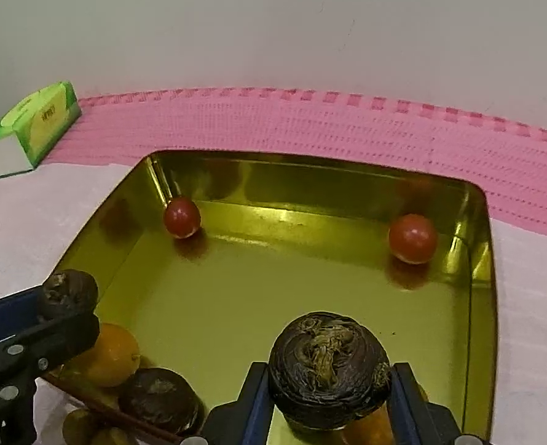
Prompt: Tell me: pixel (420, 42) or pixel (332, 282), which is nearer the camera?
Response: That would be pixel (332, 282).

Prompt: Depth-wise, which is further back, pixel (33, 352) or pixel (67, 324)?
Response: Pixel (67, 324) sits farther back.

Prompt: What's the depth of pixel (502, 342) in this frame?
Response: 17.6 cm, roughly.

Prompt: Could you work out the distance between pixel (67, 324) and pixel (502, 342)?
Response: Close to 22.1 cm.

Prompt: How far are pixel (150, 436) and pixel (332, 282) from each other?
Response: Straight line: 13.8 cm.

